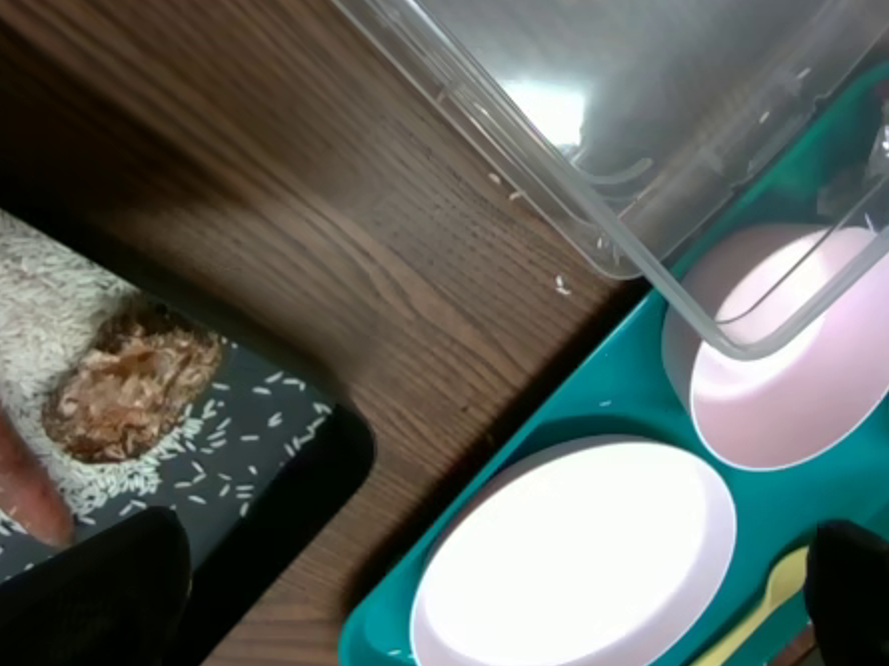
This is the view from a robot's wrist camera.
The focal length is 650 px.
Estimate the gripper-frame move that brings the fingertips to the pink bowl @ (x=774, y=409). 14.1 centimeters to the right, 11.7 centimeters down and 20.6 centimeters forward.
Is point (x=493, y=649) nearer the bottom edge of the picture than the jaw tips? Yes.
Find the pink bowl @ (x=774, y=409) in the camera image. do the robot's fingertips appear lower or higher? Lower.
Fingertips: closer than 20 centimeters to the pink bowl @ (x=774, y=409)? No.
